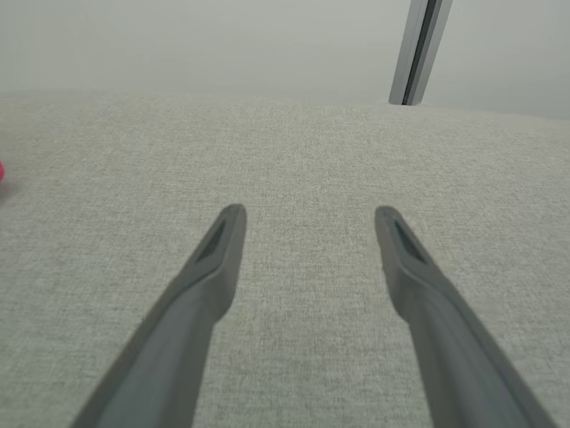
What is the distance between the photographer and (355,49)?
0.59 meters

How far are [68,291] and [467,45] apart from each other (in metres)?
0.68

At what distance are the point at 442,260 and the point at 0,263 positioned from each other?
22.9cm

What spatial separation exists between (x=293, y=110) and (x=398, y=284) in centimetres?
27.7

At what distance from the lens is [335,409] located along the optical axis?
5.23 inches

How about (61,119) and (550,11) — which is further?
(550,11)

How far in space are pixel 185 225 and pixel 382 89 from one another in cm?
55.1

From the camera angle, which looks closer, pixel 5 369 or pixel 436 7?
pixel 5 369

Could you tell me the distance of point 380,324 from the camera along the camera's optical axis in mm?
155

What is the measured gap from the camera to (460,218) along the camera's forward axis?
8.02 inches

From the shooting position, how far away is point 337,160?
0.25 m

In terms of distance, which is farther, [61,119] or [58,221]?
[61,119]

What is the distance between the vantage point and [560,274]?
0.567 ft

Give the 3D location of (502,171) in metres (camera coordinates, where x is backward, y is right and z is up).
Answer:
(-0.243, 0.166, 0.032)

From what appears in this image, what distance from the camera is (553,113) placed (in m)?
0.64

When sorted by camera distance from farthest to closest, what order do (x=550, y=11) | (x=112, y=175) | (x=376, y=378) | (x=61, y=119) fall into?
(x=550, y=11) > (x=61, y=119) > (x=112, y=175) > (x=376, y=378)

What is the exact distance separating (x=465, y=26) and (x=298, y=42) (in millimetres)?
296

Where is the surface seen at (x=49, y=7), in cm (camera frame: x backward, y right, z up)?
(-57.6, -39.4, 34.6)

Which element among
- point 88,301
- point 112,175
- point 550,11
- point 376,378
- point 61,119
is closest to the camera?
point 376,378

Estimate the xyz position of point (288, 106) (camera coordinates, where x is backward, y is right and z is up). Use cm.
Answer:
(-34.0, 0.4, 10.8)

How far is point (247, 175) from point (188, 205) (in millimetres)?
45

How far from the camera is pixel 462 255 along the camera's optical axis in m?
0.18

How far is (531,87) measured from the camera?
0.61m
